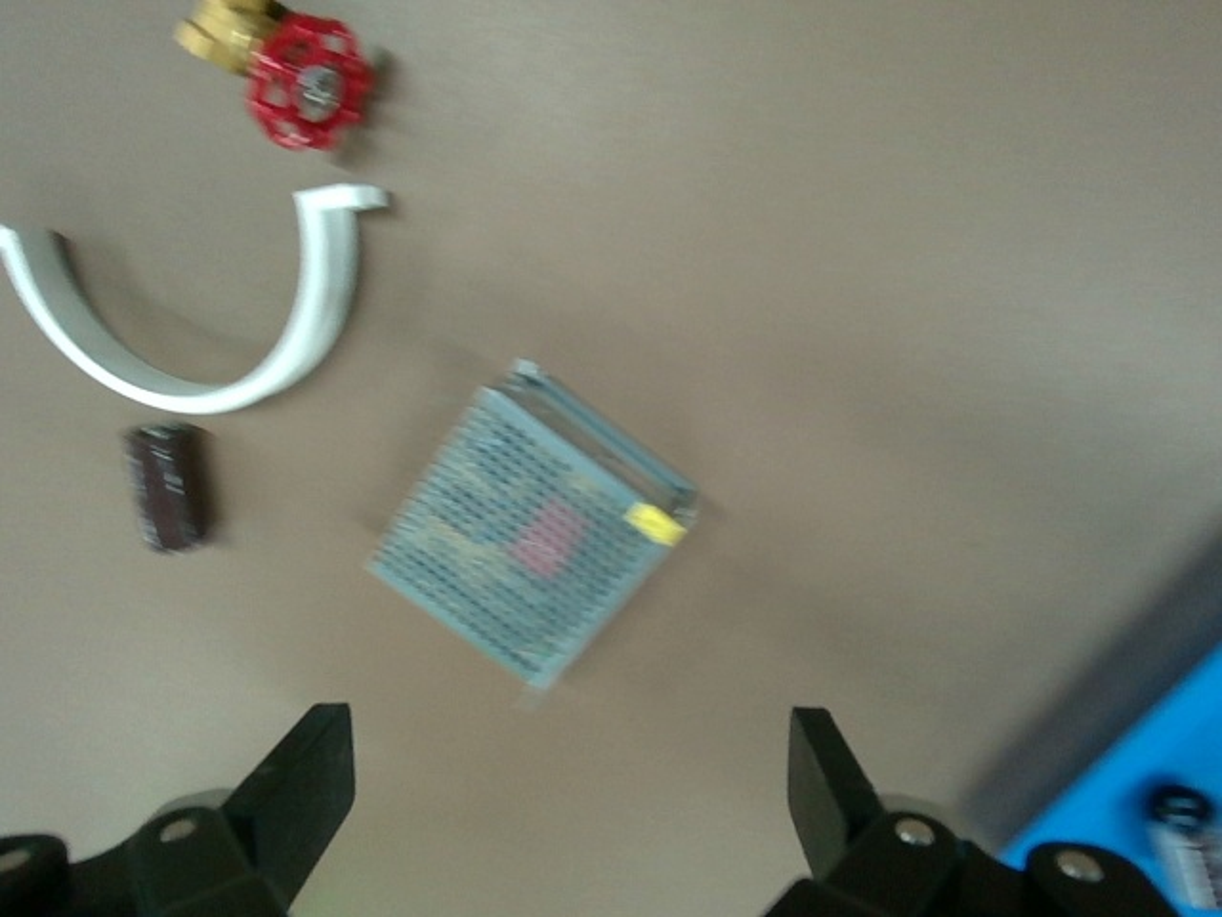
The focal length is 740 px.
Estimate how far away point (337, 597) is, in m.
0.40
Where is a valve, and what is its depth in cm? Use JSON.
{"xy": [308, 81], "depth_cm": 27.6}
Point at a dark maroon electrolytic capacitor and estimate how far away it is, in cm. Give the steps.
Pixel: (168, 488)
Endpoints: (161, 425), (180, 551)
Span in the image = √((180 - 161)² + (551 - 425)²) = 127 px
True span ≈ 6.6 cm
Depth = focal length · true span / span in the image = 740 · 6.6 / 127 = 38.5 cm
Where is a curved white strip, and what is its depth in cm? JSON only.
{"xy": [197, 398], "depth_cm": 35.1}
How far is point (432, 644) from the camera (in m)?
0.40
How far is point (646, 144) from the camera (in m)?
0.30
